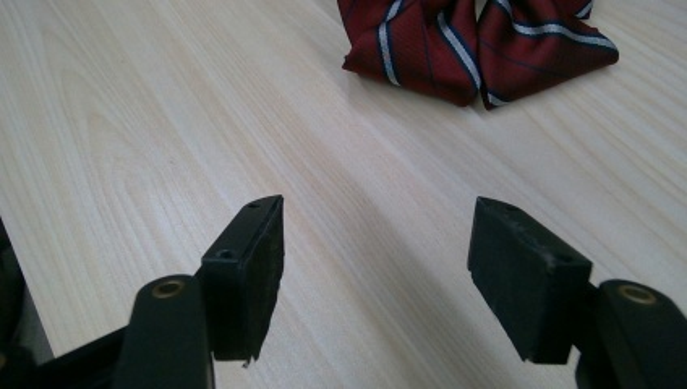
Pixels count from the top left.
[INFO] the spot at pixel (522,201) → the spot at pixel (237,324) length (mm): 138
[INFO] distance from camera to the spot at pixel (522,201) (mm): 159
[INFO] the spot at pixel (214,226) z-depth (mm): 176
[INFO] depth to the spot at pixel (36,195) (mm): 195
[INFO] the spot at pixel (237,324) z-depth (mm): 70
[INFO] the spot at pixel (517,271)–the spot at pixel (36,195) distance (mm): 240
[INFO] the spot at pixel (464,18) camera distance (mm): 160
[INFO] true distance the spot at pixel (642,98) to the spot at pixel (214,226) (mm): 216
